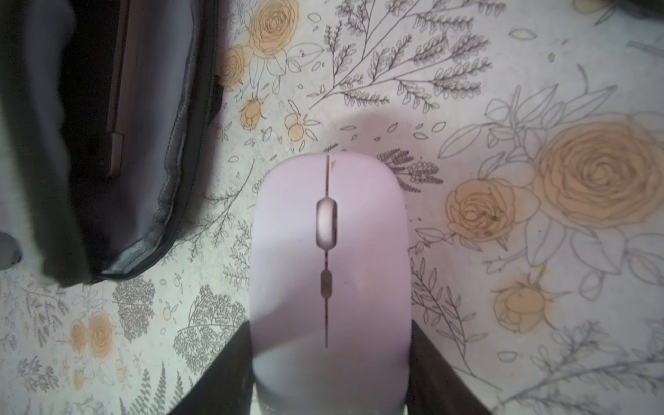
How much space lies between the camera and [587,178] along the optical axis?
9.2 centimetres

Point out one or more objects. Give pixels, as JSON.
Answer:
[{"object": "mouse", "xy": [329, 232]}]

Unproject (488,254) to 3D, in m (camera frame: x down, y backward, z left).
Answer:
(0.020, -0.103, -0.071)

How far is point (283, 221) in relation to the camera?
82 mm

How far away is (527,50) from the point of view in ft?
0.337

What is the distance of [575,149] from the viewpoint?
0.308 feet

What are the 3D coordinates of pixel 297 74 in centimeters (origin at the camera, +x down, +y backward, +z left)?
(-7.5, -14.2, 1.9)

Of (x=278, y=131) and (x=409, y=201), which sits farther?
(x=278, y=131)

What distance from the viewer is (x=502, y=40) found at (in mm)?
106

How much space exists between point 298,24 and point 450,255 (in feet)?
0.497

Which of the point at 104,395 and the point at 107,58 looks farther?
the point at 104,395

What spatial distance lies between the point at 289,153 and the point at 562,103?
0.130 m

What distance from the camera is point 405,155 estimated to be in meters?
0.120

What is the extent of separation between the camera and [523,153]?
0.329ft

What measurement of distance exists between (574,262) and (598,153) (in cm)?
4.1

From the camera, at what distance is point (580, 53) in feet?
0.314

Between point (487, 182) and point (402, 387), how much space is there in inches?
3.36

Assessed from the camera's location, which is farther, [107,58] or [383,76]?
[107,58]
